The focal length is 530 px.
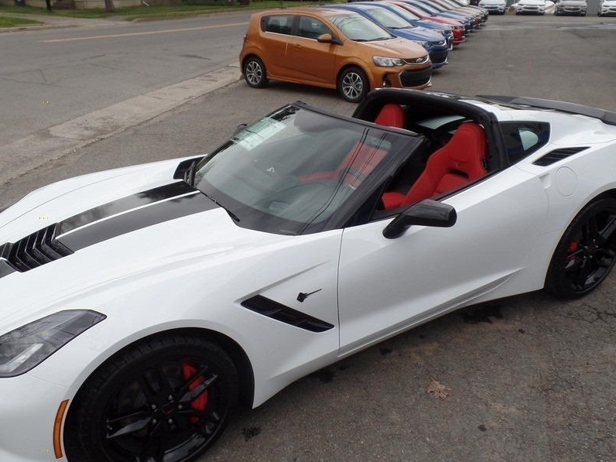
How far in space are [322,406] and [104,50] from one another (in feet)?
47.4

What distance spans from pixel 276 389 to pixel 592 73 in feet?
41.8

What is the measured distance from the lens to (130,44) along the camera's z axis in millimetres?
16180

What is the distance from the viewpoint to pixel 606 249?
11.8 ft

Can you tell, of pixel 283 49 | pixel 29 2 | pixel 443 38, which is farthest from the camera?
pixel 29 2

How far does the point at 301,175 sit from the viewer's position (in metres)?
2.86

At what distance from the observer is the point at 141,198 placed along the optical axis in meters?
2.86

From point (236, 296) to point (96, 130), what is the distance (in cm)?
608

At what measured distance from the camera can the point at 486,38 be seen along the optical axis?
2044cm

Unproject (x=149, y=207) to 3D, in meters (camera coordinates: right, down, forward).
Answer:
(-0.82, -0.12, 2.72)

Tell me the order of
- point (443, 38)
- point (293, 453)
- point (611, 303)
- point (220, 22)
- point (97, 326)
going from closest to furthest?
point (97, 326), point (293, 453), point (611, 303), point (443, 38), point (220, 22)

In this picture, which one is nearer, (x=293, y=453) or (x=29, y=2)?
(x=293, y=453)

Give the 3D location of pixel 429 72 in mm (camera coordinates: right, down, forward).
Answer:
(2233, -2919, 10000)

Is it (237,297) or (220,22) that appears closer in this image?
(237,297)

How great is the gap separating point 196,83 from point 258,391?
31.4ft

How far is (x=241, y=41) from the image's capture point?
18131mm

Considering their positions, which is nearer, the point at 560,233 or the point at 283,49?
the point at 560,233

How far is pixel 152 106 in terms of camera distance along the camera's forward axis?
8.82 metres

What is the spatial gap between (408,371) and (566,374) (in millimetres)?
840

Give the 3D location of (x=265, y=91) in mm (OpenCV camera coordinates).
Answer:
(-839, -2738, 10501)

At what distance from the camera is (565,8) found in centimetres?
3609

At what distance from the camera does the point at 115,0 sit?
111 feet

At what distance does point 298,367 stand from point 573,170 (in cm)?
205
